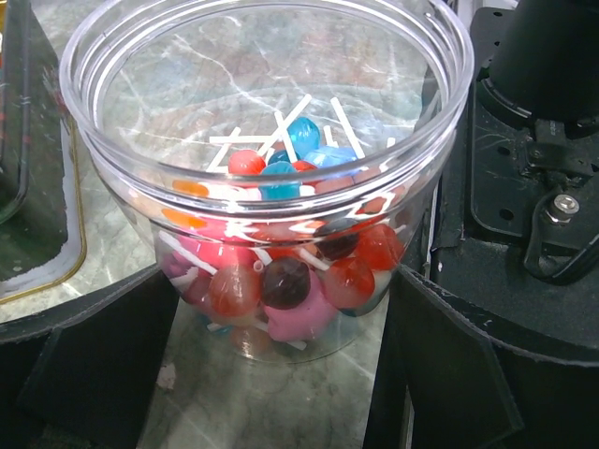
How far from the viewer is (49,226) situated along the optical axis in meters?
0.139

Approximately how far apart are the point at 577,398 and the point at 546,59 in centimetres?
16.8

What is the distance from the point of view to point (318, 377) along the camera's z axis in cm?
13.2

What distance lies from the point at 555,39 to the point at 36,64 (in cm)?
24.2

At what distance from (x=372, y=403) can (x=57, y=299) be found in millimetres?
130

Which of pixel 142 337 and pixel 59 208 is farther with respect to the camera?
pixel 59 208

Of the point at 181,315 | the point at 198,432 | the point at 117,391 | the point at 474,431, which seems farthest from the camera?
the point at 181,315

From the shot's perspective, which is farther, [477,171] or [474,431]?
[477,171]

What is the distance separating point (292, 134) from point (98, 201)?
4.10 inches

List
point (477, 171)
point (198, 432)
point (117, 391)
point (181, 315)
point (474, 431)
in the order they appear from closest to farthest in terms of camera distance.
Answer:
point (474, 431) < point (117, 391) < point (198, 432) < point (181, 315) < point (477, 171)

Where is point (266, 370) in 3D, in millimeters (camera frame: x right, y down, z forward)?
(-12, 52, 133)

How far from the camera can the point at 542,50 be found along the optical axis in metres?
0.164

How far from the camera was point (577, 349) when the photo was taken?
0.225 ft

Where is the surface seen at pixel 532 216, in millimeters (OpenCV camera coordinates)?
(101, -4, 157)

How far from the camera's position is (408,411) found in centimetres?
12.6

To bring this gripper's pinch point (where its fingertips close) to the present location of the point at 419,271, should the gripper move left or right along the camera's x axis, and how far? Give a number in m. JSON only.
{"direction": "right", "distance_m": 0.059}

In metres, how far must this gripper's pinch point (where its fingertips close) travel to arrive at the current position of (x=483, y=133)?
0.126

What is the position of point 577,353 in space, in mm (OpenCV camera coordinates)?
(50, 22, 64)

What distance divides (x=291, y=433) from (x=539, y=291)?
11.1cm

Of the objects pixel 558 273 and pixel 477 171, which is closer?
pixel 558 273

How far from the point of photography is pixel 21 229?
0.127 meters

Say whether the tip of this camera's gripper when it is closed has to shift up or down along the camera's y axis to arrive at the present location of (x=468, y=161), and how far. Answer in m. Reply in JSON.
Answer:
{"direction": "up", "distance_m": 0.050}

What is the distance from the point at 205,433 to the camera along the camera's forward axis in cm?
12.2

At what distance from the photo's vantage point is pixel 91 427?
87 mm

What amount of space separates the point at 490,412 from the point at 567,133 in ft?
0.556

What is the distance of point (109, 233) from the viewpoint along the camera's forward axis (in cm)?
16.7

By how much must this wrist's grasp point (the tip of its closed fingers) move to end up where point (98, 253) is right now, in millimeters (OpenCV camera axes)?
(-82, -6, 11)
